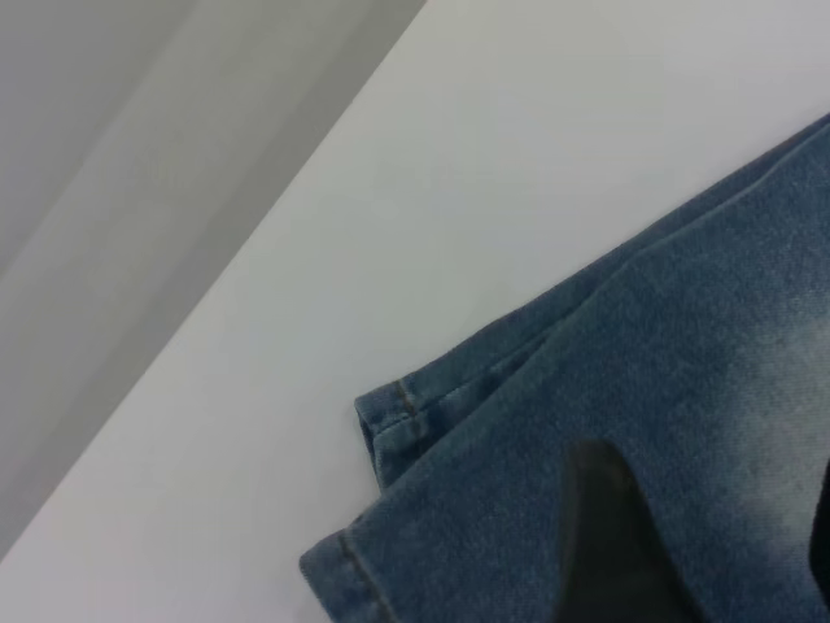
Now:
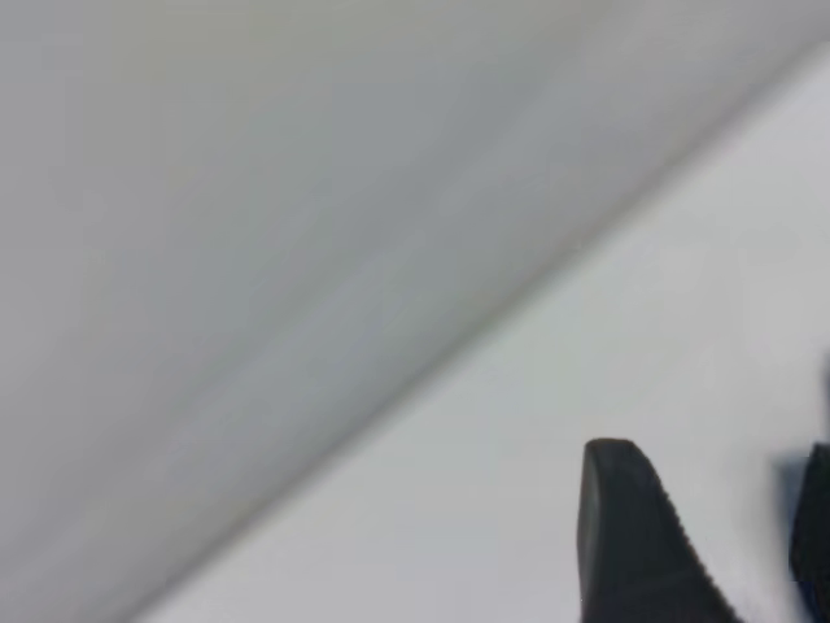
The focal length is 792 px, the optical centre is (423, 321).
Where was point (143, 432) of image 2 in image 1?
out of view
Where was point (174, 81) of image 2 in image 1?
out of view
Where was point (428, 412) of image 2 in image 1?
[20, 556]
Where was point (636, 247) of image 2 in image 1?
[226, 285]
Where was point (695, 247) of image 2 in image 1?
[288, 270]
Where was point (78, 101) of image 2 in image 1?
out of view
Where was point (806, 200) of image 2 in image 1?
[391, 189]
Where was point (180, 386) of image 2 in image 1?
out of view
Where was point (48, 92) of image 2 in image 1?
out of view
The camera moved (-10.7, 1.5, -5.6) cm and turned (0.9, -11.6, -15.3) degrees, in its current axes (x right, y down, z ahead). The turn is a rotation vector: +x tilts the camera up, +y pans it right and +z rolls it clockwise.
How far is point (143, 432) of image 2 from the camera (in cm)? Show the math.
Match in image 1: out of view, so can't triangulate
Depth ≈ 39.1 cm
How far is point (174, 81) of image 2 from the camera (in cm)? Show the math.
Match in image 1: out of view, so can't triangulate
Depth ≈ 26.7 cm
